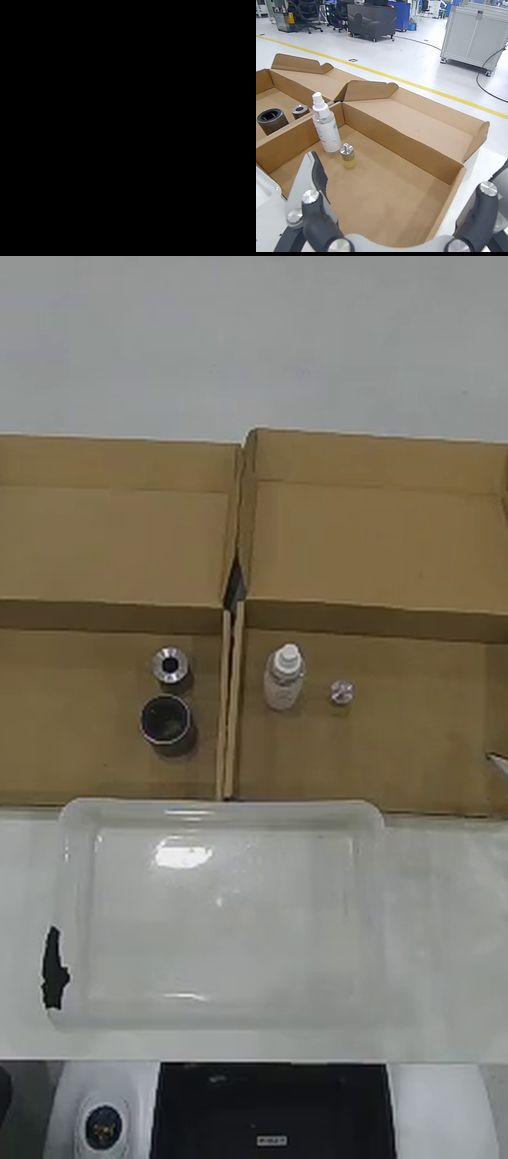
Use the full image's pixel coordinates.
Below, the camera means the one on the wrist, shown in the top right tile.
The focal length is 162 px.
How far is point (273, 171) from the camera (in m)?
0.320
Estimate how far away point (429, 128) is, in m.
0.404
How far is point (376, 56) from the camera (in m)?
2.758
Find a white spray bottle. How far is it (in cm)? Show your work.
Pixel: (325, 128)
Edge pixels: (314, 126), (335, 119)
Span in the image = sqrt((335 - 314)**2 + (126 - 119)**2) = 22 px
Physical span ~ 4.1 cm
Depth = focal length * physical span / span in the image = 162 * 4.1 / 22 = 30.2 cm
